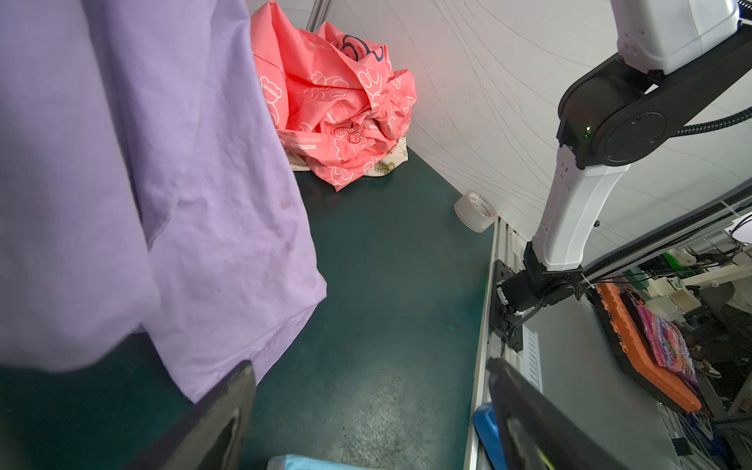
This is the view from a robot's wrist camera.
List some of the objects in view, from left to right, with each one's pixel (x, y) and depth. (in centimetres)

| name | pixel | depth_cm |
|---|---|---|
| pink printed fabric | [336, 100] | 41.3 |
| beige patterned cloth | [398, 154] | 57.7 |
| tape roll | [475, 211] | 64.4 |
| blue plastic object | [483, 418] | 33.6 |
| orange tray | [639, 362] | 62.4 |

